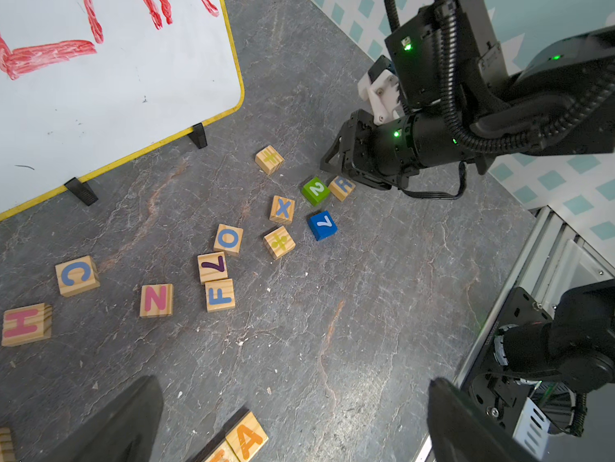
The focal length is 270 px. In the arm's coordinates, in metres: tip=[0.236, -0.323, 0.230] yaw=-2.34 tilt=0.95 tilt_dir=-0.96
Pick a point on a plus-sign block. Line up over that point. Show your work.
Plus-sign block: pixel (278, 241)
Where the gripper would land: (239, 386)
Offset right in the picture ~ 0.035 m
Offset up in the picture ~ 0.152 m
Picture right, in the arm's axes = (cos(yaw), sin(yaw)) = (cos(-2.34), sin(-2.34)) = (-0.696, -0.718)
Picture up, in the arm's axes = (-sin(yaw), cos(yaw)) = (0.718, -0.696)
Move = offset right * picture right + offset up * picture up = 0.035 * (-0.696, -0.718) + 0.152 * (0.718, -0.696) = (0.085, -0.131) m
New position = tip + move = (0.236, -0.323) + (0.085, -0.131) = (0.321, -0.454) m
Length of the move = sqrt(0.085**2 + (-0.131)**2) = 0.156 m
Lined up already (within 0.02 m)? 0.156 >= 0.02, so no
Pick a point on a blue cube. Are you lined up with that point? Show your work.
Blue cube: pixel (322, 226)
Where the gripper would land: (239, 386)
Offset right in the picture ~ 0.095 m
Offset up in the picture ~ 0.180 m
Picture right, in the arm's axes = (cos(yaw), sin(yaw)) = (cos(-2.34), sin(-2.34)) = (-0.696, -0.718)
Picture up, in the arm's axes = (-sin(yaw), cos(yaw)) = (0.718, -0.696)
Move = offset right * picture right + offset up * picture up = 0.095 * (-0.696, -0.718) + 0.180 * (0.718, -0.696) = (0.063, -0.193) m
New position = tip + move = (0.236, -0.323) + (0.063, -0.193) = (0.299, -0.516) m
Length of the move = sqrt(0.063**2 + (-0.193)**2) = 0.203 m
Lined up (within 0.02 m)? 0.203 >= 0.02, so no
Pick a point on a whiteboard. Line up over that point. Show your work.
Whiteboard: pixel (41, 91)
Where the gripper would land: (239, 386)
Offset right in the picture ~ -0.210 m
Offset up in the picture ~ 0.233 m
Picture right, in the arm's axes = (cos(yaw), sin(yaw)) = (cos(-2.34), sin(-2.34)) = (-0.696, -0.718)
Picture up, in the arm's axes = (-sin(yaw), cos(yaw)) = (0.718, -0.696)
Move = offset right * picture right + offset up * picture up = -0.210 * (-0.696, -0.718) + 0.233 * (0.718, -0.696) = (0.313, -0.011) m
New position = tip + move = (0.236, -0.323) + (0.313, -0.011) = (0.549, -0.334) m
Length of the move = sqrt(0.313**2 + (-0.011)**2) = 0.313 m
Lined up already (within 0.02 m)? 0.313 >= 0.02, so no
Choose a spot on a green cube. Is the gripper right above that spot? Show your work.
Green cube: pixel (314, 190)
Where the gripper would land: (239, 386)
Offset right in the picture ~ 0.085 m
Offset up in the picture ~ 0.231 m
Picture right, in the arm's axes = (cos(yaw), sin(yaw)) = (cos(-2.34), sin(-2.34)) = (-0.696, -0.718)
Picture up, in the arm's axes = (-sin(yaw), cos(yaw)) = (0.718, -0.696)
Move = offset right * picture right + offset up * picture up = 0.085 * (-0.696, -0.718) + 0.231 * (0.718, -0.696) = (0.107, -0.222) m
New position = tip + move = (0.236, -0.323) + (0.107, -0.222) = (0.343, -0.545) m
Length of the move = sqrt(0.107**2 + (-0.222)**2) = 0.246 m
Lined up (within 0.02 m)? 0.246 >= 0.02, so no
